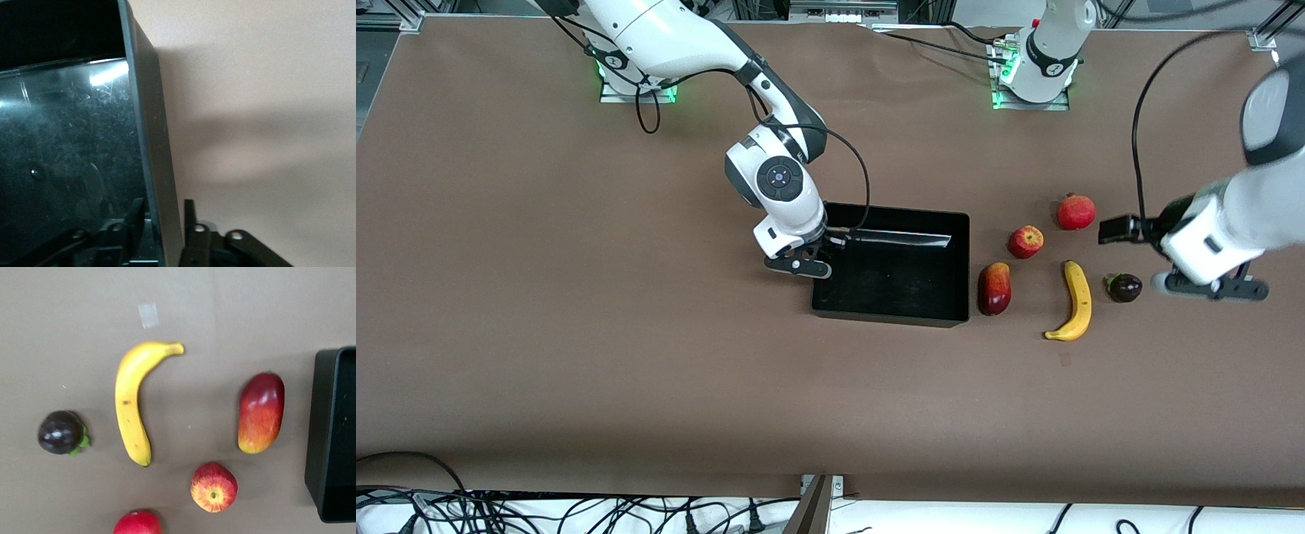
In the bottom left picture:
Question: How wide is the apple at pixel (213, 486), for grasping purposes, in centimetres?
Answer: 7.3 cm

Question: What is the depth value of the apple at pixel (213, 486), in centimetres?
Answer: 48.2 cm

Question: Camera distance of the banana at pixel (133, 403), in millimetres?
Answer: 467 mm

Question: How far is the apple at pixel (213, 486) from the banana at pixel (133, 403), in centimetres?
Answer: 16.3 cm

